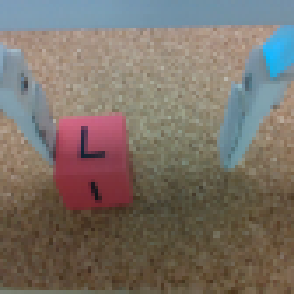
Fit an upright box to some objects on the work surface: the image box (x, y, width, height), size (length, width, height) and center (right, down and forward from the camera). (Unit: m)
red letter cube: [52, 116, 81, 94], [0.036, 0.035, 0.037], [-0.026, 0.009, 0.194] m

